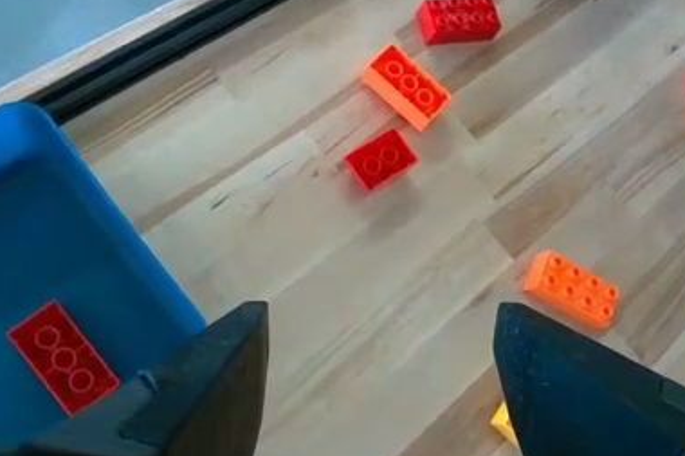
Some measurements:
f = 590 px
- the long orange block located at (561, 285) long side: 7.1 cm.
- the long orange block located at (561, 285) width across: 3.7 cm.
- further back: the small red block located at (69, 366) or the long orange block located at (561, 285): The long orange block.
